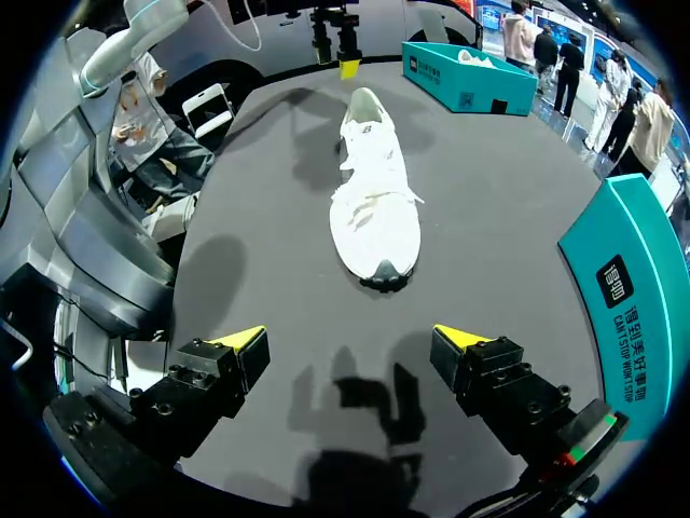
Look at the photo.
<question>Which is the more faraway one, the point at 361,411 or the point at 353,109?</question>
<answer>The point at 353,109</answer>
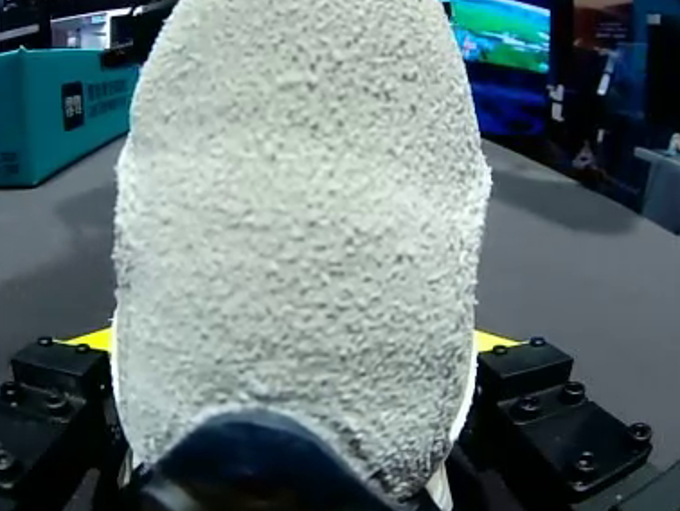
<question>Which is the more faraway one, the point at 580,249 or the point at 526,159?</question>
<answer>The point at 526,159</answer>
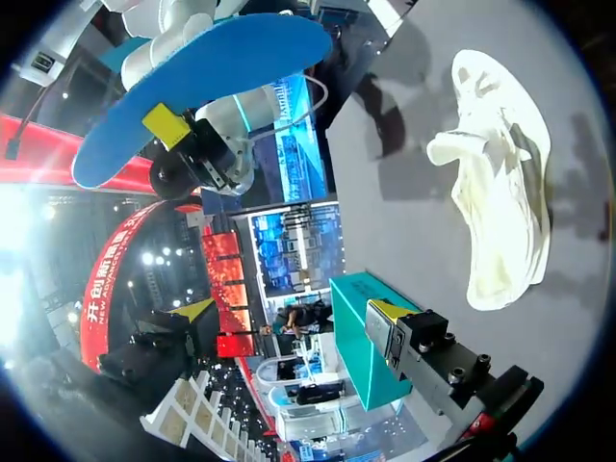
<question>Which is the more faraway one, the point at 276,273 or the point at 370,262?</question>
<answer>The point at 276,273</answer>
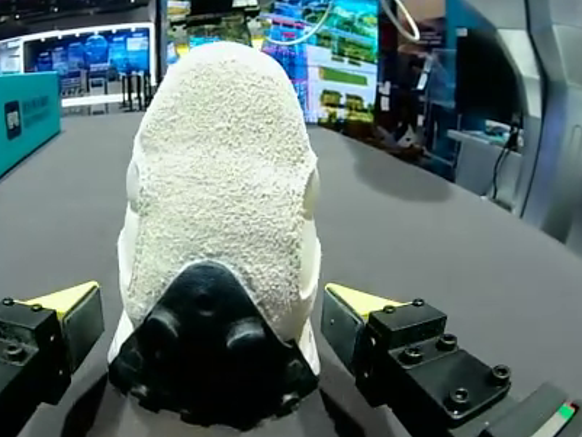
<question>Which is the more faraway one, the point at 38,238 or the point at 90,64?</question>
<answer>The point at 90,64</answer>
